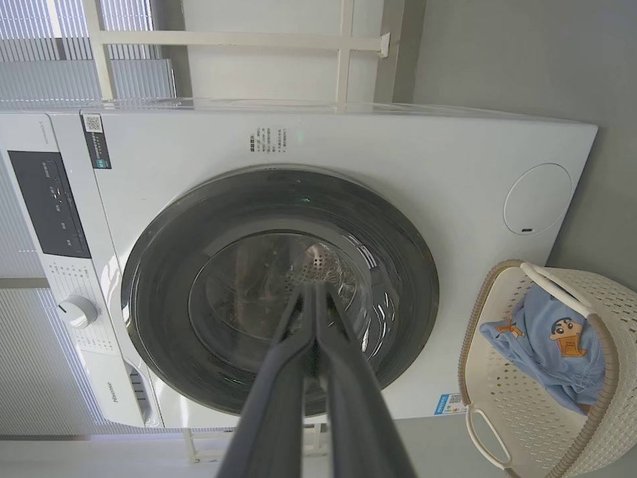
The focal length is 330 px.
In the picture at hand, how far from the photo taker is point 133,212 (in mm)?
421

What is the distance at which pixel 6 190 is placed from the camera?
138.2 centimetres

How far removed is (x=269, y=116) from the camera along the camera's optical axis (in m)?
0.383

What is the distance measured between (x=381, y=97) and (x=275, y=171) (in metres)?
0.866

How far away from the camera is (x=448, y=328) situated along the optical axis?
0.554m

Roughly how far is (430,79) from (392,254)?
0.708 metres

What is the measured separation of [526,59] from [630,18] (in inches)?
7.72

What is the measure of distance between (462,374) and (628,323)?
10.63 inches

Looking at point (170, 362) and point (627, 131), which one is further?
point (170, 362)

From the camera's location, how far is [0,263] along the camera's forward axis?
1.569 meters

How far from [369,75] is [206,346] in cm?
102.7

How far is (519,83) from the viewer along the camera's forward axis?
0.603m

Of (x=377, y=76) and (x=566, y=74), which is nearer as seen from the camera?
(x=566, y=74)

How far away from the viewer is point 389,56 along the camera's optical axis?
3.412ft

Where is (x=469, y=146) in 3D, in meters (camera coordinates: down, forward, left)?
(-0.116, 0.421, -0.191)

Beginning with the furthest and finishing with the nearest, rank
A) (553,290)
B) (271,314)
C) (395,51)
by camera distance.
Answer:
(395,51)
(271,314)
(553,290)

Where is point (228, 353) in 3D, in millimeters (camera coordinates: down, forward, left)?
(196, 554, 152)

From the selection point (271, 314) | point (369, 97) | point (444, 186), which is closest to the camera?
point (444, 186)

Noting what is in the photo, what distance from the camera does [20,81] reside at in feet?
3.918

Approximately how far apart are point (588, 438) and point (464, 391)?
231 millimetres

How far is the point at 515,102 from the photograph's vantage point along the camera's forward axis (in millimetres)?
615

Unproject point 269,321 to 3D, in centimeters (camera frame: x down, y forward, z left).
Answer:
(14.2, 56.1, 8.3)
